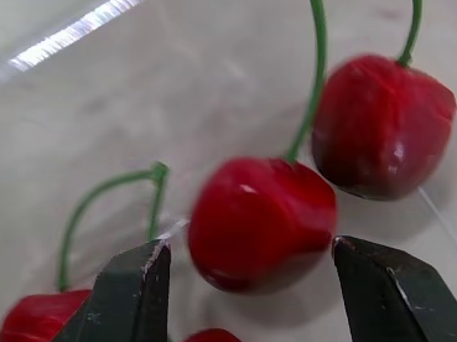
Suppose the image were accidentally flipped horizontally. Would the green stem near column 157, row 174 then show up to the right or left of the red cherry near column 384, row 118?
right
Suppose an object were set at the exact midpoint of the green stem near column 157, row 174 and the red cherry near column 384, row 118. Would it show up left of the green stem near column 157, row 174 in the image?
no
